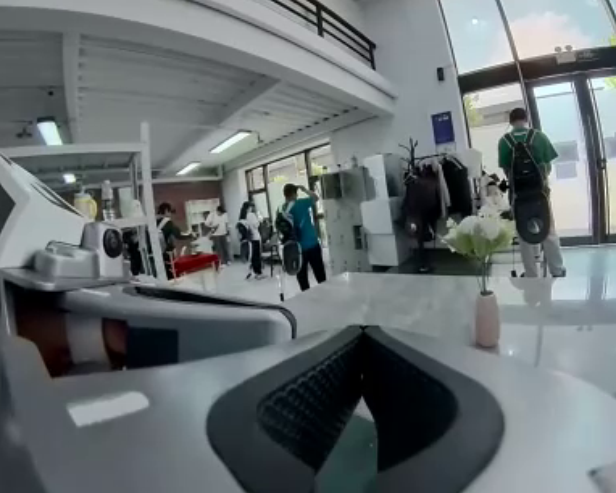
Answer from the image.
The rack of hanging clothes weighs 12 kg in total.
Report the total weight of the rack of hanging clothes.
12 kg
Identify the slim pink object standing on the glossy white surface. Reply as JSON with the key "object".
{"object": "vase"}
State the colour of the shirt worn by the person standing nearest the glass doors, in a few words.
green
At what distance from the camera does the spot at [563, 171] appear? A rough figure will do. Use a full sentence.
The camera's distance to the spot at [563, 171] comes out to 2.0 meters.
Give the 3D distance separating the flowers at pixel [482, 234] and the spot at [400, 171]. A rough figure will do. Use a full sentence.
The distance from the flowers at pixel [482, 234] to the spot at [400, 171] is 3.3 meters.
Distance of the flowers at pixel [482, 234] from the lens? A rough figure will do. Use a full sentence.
The estimated depth of the flowers at pixel [482, 234] from the camera is 0.4 meters.
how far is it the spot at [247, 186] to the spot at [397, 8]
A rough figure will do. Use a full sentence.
From the spot at [247, 186] to the spot at [397, 8] it is 4.6 meters.
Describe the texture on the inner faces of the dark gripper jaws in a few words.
raised, bumpy grid
